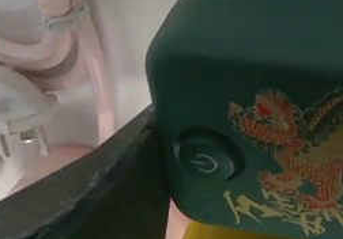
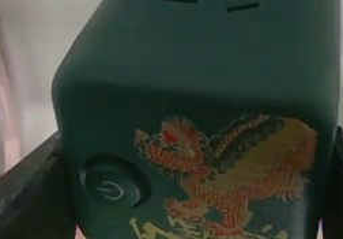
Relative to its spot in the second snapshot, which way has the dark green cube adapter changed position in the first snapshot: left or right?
right
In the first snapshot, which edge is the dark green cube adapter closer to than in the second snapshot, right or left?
right
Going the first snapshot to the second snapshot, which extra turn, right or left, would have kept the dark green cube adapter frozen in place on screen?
left
